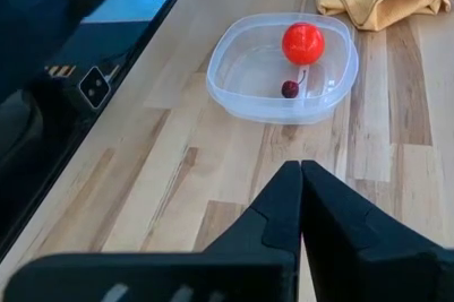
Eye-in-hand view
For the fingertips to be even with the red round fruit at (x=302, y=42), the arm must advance 362 mm.
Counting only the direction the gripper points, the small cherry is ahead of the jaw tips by 336 mm.
